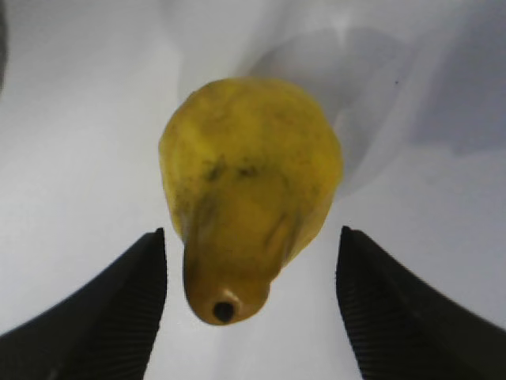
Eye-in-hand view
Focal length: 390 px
The banana lies roughly 3.4 cm from the fingertips.
